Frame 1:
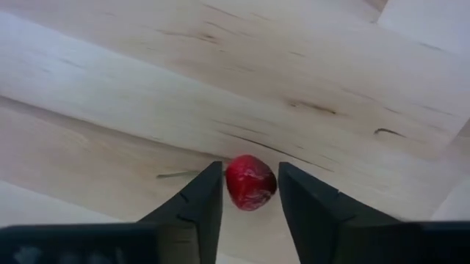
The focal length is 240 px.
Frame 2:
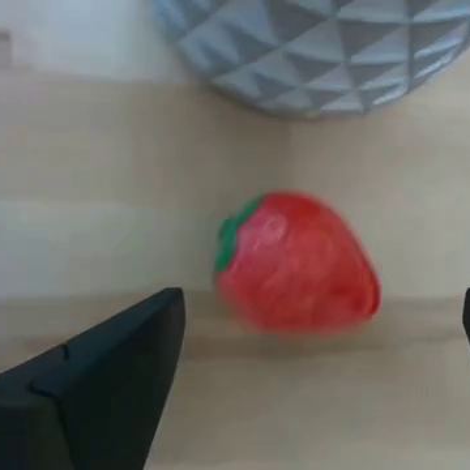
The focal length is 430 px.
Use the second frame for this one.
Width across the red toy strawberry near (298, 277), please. roughly 4 centimeters
